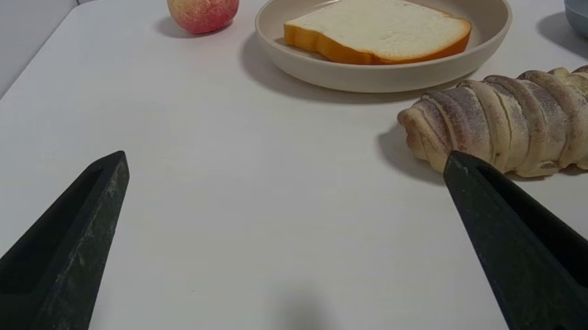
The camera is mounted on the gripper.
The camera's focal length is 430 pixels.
In this picture, how far from the camera is the toast at (378, 28)? Report lengths in inches. Digits only.
Answer: 14.7
Need depth of the point at (140, 56) from the camera. Report lengths in inches. Digits only.
Answer: 16.9
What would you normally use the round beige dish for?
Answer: Holding or serving food
Compare the depth of the point at (511, 276) and the point at (560, 159); which is closer to the camera?
Answer: point at (511, 276)
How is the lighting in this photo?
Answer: Soft and fairly even, with gentle shadows
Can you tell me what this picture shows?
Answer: Two dark gripper fingers reach over a white table with a slice of bread in a beige dish, a striped brown and cream loaf-like item, a reddish fruit and part of a bluish object at the edge.
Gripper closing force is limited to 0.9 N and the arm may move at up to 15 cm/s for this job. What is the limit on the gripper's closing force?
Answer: The gripper's closing force is limited to 0.9 N.
